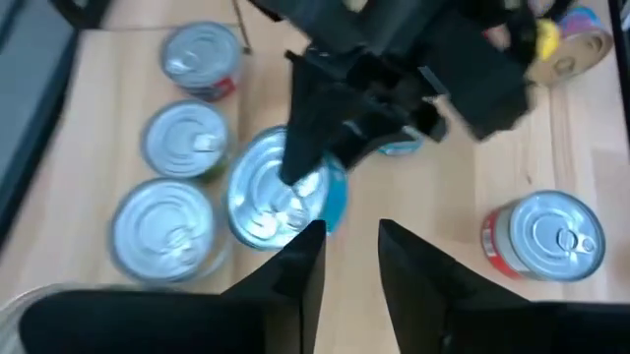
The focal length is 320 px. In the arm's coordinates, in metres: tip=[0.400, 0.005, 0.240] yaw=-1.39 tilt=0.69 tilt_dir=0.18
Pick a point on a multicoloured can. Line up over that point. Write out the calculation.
Multicoloured can: at (187, 132)
Spot straight below the gripper: (329, 274)
Offset right in the picture ≈ -0.139 m
Offset up in the picture ≈ 0.130 m
Picture right, in the arm's axes = (cos(yaw), sin(yaw)) = (cos(-1.39), sin(-1.39)) = (0.180, -0.984)
Picture up, in the arm's axes = (-sin(yaw), cos(yaw)) = (0.984, 0.180)
Move = offset right × picture right + offset up × picture up = -0.139 × (0.180, -0.984) + 0.130 × (0.984, 0.180) = (0.103, 0.160) m
Goal = tip + move = (0.400, 0.005) + (0.103, 0.160) = (0.503, 0.165) m
Distance to move = √(0.103² + 0.160²) = 0.190 m
Already lined up (within 0.02 m)? 0.190 ≥ 0.02, so no
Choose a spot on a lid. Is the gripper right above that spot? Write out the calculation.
Lid: at (556, 232)
Spot straight below the gripper: (329, 274)
Offset right in the picture ≈ 0.214 m
Offset up in the picture ≈ 0.033 m
Picture right, in the arm's axes = (cos(yaw), sin(yaw)) = (cos(-1.39), sin(-1.39)) = (0.180, -0.984)
Picture up, in the arm's axes = (-sin(yaw), cos(yaw)) = (0.984, 0.180)
Move = offset right × picture right + offset up × picture up = 0.214 × (0.180, -0.984) + 0.033 × (0.984, 0.180) = (0.071, -0.205) m
Goal = tip + move = (0.400, 0.005) + (0.071, -0.205) = (0.471, -0.200) m
Distance to move = √(0.071² + (-0.205)²) = 0.217 m
Lined up (within 0.02 m)? 0.217 ≥ 0.02, so no
